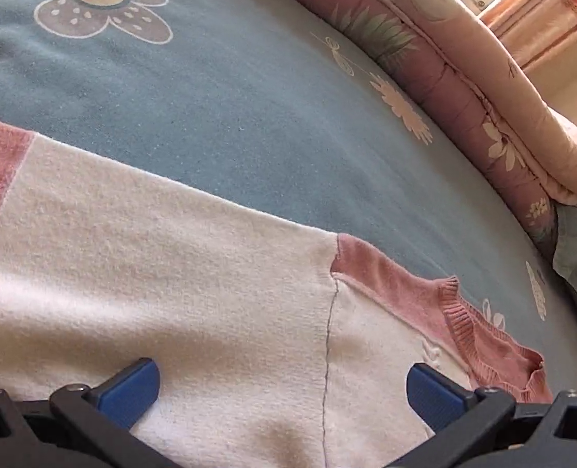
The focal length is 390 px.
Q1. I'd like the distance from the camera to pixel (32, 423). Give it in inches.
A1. Roughly 2.9in.

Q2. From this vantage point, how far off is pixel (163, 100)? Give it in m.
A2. Roughly 0.236m.

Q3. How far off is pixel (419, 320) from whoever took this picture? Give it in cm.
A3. Roughly 27.9cm.

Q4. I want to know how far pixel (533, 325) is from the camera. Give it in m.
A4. Roughly 0.477m.

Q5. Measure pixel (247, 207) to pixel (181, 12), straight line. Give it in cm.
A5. Roughly 24.4cm.

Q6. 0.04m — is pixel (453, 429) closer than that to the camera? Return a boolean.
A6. False

